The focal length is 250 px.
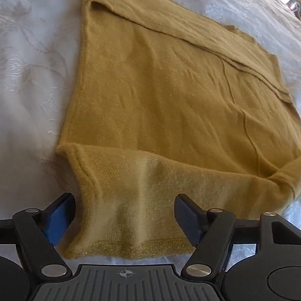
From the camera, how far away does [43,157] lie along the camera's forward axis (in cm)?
15.5

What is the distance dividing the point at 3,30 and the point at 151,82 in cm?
15.7

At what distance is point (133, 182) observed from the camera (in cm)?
14.4

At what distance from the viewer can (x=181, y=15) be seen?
35.2cm

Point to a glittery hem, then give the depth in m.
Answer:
(128, 246), 0.146 m

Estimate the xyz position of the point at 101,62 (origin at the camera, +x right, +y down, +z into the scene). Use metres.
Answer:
(-0.045, -0.082, 0.217)

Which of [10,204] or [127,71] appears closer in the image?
[10,204]

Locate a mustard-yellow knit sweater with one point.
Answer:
(161, 81)

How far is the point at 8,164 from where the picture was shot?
0.140 m

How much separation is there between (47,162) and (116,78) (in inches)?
4.09

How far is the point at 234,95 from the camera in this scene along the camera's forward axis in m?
0.304

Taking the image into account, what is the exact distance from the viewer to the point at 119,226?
0.143 m

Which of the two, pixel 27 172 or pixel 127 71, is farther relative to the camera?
pixel 127 71

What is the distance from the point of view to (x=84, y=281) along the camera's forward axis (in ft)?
0.185

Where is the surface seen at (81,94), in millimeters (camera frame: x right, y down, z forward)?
(-55, -45, 189)

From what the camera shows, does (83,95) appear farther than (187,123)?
No

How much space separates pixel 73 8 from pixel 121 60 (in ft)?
0.321

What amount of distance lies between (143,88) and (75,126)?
8.4 centimetres

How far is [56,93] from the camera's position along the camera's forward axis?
183mm
